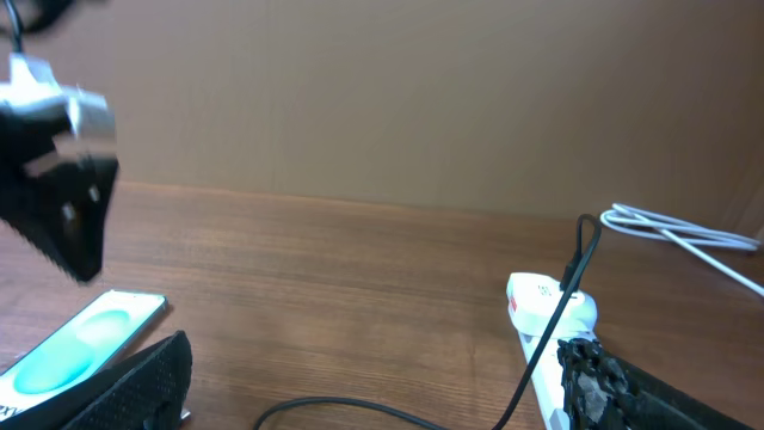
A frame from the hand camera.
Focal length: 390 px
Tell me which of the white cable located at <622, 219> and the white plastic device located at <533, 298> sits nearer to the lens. white plastic device
